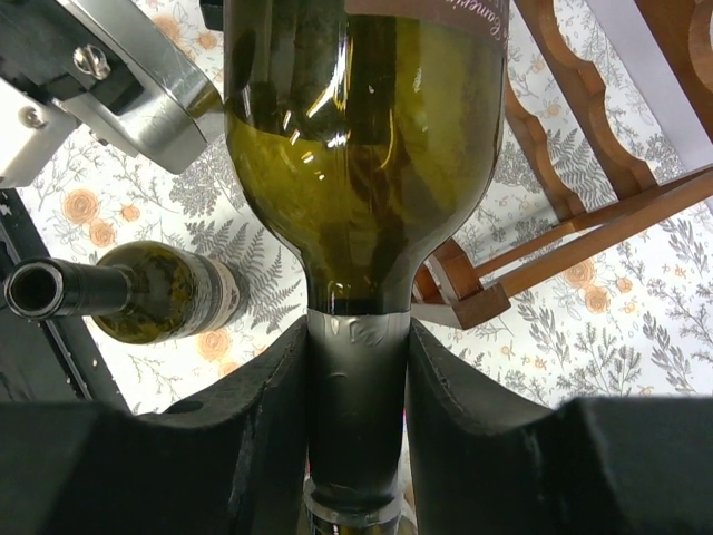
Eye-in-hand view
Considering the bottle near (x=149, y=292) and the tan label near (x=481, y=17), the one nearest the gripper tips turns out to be the tan label.
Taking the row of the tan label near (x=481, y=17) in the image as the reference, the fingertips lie below it.
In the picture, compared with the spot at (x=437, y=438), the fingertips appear higher.
